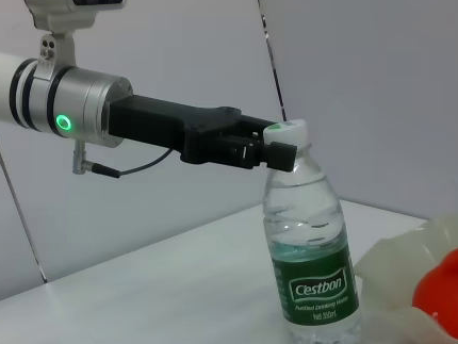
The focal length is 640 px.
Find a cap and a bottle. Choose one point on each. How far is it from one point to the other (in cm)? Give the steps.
Cap: at (292, 132), depth ≈ 46.6 cm
Bottle: at (306, 233), depth ≈ 47.0 cm
Difference in the image plane ≈ 7.4 cm
Depth difference = 47.0 - 46.6 = 0.4 cm
Total distance = sqrt(difference in the image plane^2 + depth difference^2) = sqrt(7.4^2 + 0.4^2) = 7.4 cm
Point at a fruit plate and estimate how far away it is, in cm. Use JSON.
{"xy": [398, 261], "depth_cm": 55.0}
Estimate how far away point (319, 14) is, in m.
0.800
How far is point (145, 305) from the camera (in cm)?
72.5
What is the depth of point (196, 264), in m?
0.806
